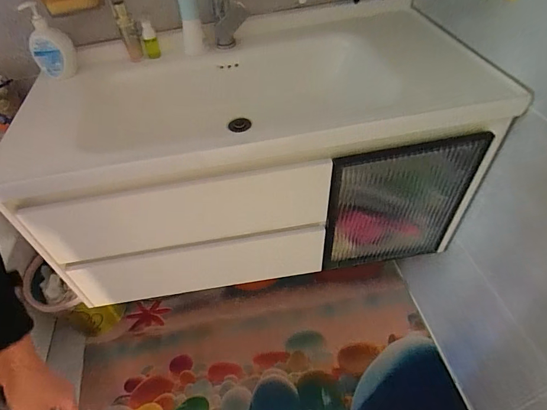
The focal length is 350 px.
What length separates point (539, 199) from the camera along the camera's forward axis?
780mm

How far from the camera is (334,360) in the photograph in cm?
119.3

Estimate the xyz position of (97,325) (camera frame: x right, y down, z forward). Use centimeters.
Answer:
(-63.3, 43.0, 121.7)

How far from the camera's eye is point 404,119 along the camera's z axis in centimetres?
64.9

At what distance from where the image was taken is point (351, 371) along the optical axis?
1.190m

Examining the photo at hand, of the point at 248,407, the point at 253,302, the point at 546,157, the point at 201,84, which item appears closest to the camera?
the point at 546,157

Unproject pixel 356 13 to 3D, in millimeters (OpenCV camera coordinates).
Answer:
(215, -508, 938)

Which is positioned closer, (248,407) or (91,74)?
(91,74)

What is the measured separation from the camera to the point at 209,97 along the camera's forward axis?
2.972ft

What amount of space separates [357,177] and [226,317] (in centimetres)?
73.2

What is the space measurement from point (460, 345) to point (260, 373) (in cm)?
60.1

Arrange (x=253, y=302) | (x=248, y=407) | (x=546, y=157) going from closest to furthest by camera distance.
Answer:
(x=546, y=157) < (x=248, y=407) < (x=253, y=302)

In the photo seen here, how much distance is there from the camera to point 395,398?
3.780ft

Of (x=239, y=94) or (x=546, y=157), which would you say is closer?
(x=546, y=157)

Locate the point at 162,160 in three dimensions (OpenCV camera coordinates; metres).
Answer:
(-0.202, -0.081, 0.614)

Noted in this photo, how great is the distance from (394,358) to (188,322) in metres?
0.697

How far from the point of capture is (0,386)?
0.380 m

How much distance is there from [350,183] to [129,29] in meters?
0.665

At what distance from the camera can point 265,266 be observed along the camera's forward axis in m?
0.945

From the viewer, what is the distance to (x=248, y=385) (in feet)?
3.753

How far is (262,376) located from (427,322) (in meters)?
0.569

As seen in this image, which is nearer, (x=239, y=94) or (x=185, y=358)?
(x=239, y=94)

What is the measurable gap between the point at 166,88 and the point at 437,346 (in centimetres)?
114.9
